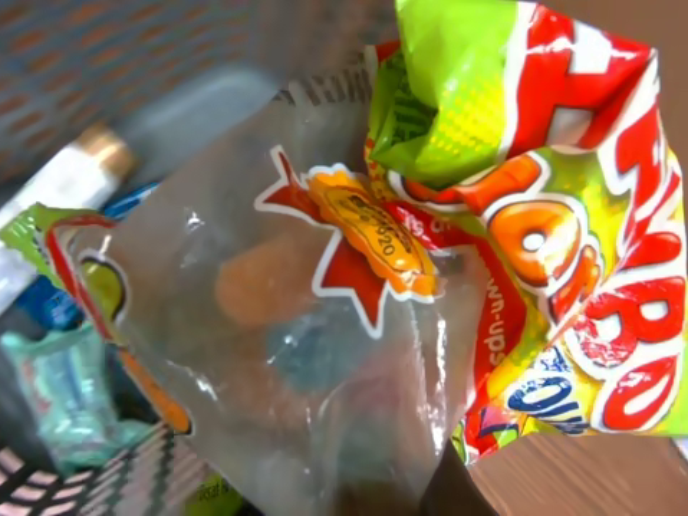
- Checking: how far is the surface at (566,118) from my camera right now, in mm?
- The depth is 76mm.
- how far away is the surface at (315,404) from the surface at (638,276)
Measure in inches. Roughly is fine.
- Straight line: 3in.
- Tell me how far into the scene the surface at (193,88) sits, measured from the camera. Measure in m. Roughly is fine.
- That's 0.43m.
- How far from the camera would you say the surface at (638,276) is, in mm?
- It's 89mm away.
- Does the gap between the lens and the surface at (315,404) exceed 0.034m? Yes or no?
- yes
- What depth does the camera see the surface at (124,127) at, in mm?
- I'd say 411mm.
